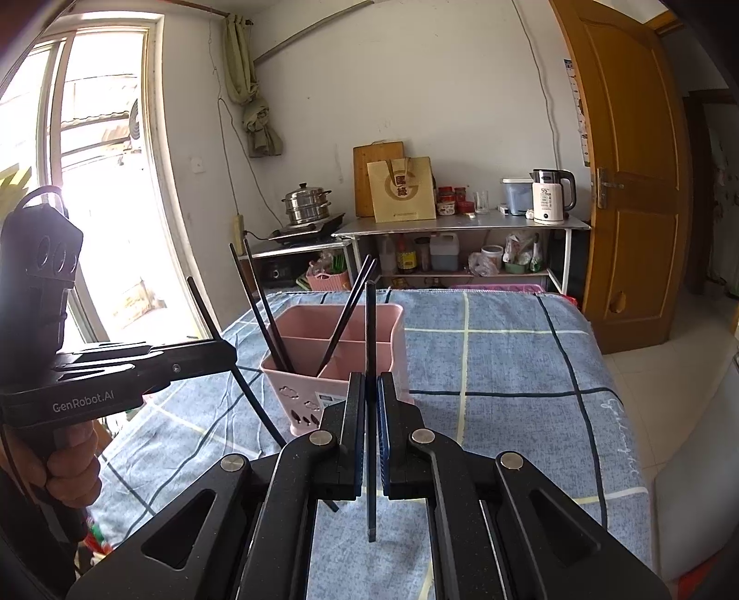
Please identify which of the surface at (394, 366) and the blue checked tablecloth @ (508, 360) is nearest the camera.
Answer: the surface at (394, 366)
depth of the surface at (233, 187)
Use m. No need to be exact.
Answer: 1.42 m
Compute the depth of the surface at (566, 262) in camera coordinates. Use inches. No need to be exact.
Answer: 40 in
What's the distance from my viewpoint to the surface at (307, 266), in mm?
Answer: 1563 mm
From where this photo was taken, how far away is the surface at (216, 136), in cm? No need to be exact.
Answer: 123 cm
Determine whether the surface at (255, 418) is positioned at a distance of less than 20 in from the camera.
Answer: yes
